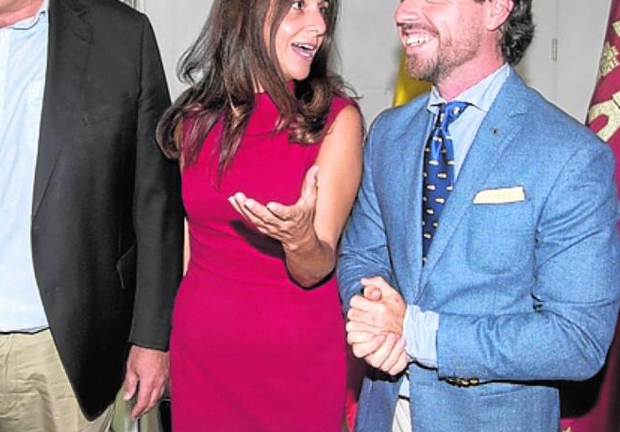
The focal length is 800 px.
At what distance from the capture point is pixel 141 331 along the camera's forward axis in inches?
72.8

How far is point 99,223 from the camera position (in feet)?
5.68

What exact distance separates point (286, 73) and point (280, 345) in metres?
0.64

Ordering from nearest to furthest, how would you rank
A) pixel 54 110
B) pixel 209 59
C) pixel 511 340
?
1. pixel 511 340
2. pixel 54 110
3. pixel 209 59

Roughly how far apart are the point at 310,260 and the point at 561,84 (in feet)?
5.00

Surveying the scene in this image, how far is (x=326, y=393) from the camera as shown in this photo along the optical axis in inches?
74.2

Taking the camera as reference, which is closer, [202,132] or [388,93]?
[202,132]

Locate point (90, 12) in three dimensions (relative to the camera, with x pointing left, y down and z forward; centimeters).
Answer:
(50, -46, 178)

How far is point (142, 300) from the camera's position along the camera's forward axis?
1848 millimetres

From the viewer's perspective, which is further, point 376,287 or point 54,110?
point 54,110

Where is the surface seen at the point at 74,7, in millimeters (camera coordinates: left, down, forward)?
(535, -474, 1768)

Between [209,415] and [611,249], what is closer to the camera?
[611,249]

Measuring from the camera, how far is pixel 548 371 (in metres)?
1.41

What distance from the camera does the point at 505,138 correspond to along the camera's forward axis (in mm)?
1480

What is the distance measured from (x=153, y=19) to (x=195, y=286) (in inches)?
65.9

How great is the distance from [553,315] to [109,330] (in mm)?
949

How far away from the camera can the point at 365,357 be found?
1403 mm

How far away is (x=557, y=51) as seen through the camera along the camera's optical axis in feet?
9.24

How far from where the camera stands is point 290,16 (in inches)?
75.2

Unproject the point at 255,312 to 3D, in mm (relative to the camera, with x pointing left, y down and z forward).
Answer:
(127, 221, 1839)

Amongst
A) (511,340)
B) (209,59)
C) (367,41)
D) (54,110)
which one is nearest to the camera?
(511,340)

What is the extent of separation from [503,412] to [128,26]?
115cm

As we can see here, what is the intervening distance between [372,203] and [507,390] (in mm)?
477
